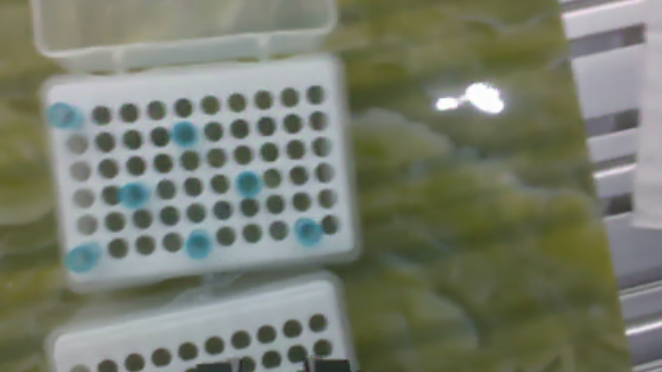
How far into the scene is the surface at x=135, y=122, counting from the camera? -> Relative to the camera, the surface at x=135, y=122 sits at a depth of 27.2 cm.
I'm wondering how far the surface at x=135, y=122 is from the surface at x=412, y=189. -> Measured in 3D, the distance from the surface at x=412, y=189 to the surface at x=135, y=122 is 13.9 cm.
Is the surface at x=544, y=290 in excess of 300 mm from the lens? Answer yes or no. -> yes
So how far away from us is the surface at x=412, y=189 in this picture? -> Measured from the camera, the surface at x=412, y=189 is 34.5 cm away.
